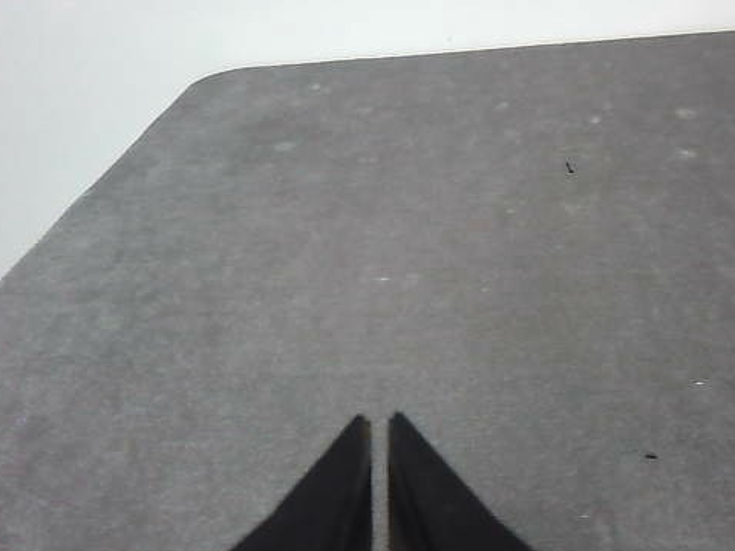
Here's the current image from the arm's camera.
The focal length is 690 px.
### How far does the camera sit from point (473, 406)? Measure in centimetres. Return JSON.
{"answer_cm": 28.5}

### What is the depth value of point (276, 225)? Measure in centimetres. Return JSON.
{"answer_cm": 43.1}

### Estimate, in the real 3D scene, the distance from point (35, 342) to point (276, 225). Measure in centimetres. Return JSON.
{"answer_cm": 14.8}

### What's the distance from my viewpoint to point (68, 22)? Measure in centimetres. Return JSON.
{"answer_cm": 71.1}

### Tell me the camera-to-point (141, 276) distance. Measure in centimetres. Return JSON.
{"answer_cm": 39.9}

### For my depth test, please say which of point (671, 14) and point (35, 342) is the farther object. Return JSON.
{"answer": "point (671, 14)"}

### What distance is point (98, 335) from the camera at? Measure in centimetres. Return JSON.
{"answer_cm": 35.7}

